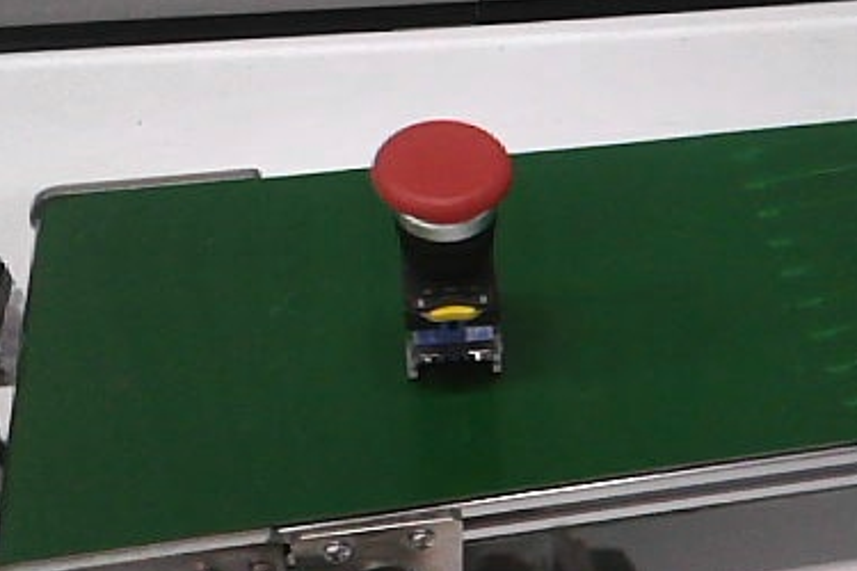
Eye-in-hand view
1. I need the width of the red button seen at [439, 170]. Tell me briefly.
Looks like 0.037 m.
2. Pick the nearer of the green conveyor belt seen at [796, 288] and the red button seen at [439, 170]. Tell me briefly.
Looks like the red button.
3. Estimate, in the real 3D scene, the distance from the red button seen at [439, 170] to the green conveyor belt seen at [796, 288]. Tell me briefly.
Roughly 0.142 m in a straight line.
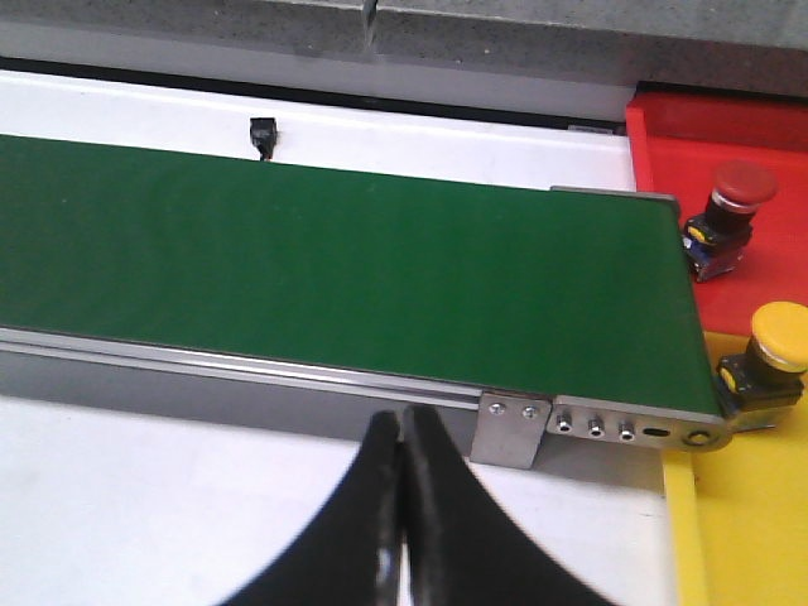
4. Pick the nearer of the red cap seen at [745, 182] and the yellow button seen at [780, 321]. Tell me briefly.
Looks like the yellow button.
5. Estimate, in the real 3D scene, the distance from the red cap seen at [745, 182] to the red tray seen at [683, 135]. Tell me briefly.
Roughly 0.168 m in a straight line.
